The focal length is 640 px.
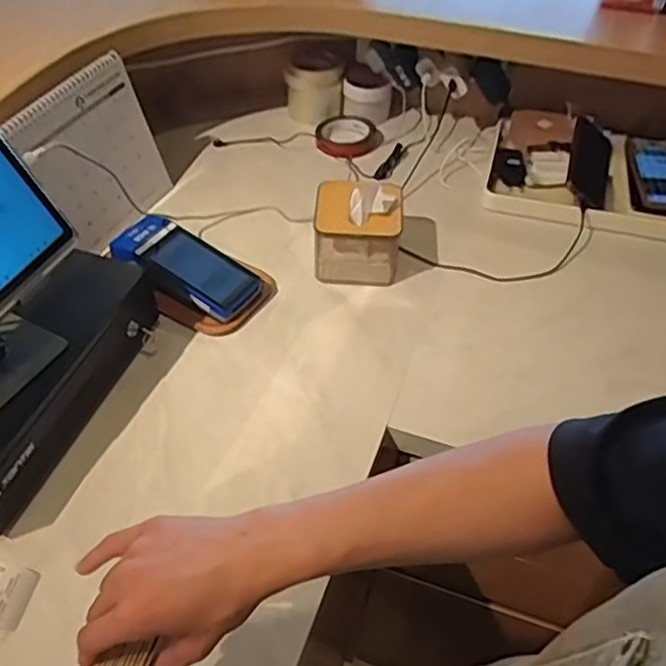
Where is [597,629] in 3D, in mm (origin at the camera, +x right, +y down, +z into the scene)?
(134, 151, 313)

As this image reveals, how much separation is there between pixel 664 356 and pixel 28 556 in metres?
0.780

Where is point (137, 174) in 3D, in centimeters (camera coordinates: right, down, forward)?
(-29.1, -22.7, 97.5)

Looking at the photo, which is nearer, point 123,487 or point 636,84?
point 123,487

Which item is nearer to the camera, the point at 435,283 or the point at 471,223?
the point at 435,283

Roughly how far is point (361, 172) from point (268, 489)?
1.984 ft

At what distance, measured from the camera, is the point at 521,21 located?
4.020ft

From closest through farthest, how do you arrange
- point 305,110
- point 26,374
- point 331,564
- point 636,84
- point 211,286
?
point 331,564 → point 26,374 → point 211,286 → point 636,84 → point 305,110

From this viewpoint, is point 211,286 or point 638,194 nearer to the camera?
point 211,286

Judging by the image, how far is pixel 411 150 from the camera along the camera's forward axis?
1.128 metres

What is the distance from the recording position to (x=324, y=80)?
1.139 m

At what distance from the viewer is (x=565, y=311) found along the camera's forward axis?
2.844 feet

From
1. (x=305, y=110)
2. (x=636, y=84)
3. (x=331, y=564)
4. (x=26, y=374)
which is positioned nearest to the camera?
(x=331, y=564)

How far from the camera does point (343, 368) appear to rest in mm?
784

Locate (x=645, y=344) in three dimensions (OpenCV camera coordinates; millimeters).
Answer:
(393, 21, 842)

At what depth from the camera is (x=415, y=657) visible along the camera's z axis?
4.237 feet

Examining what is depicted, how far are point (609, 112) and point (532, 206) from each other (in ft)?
0.632

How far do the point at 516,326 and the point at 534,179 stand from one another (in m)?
0.301

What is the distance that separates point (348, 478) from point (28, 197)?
42.4cm

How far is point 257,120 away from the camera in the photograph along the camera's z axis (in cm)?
115.7

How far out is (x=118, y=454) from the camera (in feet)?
2.274

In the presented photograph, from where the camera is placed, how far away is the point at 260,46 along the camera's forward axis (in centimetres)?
107.5

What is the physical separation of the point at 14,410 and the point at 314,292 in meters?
0.417
